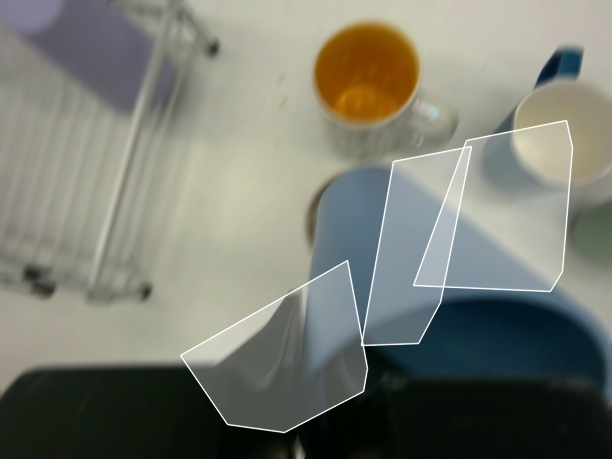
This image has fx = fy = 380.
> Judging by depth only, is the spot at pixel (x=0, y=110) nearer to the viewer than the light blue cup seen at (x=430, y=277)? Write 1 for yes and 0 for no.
0
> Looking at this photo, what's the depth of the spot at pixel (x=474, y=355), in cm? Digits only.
13.8
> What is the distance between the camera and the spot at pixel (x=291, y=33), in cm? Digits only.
42.4
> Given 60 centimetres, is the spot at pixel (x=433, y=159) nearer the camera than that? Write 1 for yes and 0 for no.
1
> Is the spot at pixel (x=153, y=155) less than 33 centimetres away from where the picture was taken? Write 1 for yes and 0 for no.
0
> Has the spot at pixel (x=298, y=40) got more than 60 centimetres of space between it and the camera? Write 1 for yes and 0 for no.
0
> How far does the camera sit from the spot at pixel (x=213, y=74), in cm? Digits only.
43.4
